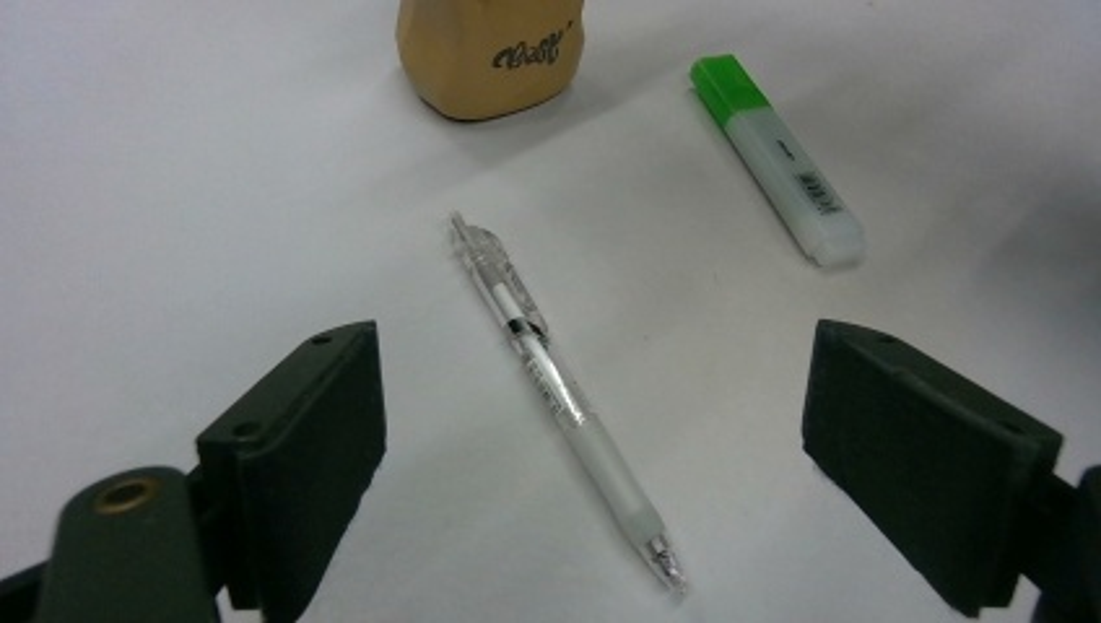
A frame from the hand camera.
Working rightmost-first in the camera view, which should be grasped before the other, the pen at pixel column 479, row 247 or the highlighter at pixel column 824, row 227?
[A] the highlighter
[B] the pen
A
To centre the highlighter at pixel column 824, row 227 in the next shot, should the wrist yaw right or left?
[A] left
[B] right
B
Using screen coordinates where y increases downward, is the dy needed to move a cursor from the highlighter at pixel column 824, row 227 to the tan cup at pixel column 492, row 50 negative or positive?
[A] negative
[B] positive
A
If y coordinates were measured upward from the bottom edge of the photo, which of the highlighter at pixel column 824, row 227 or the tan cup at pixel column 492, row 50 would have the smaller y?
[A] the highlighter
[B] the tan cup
A
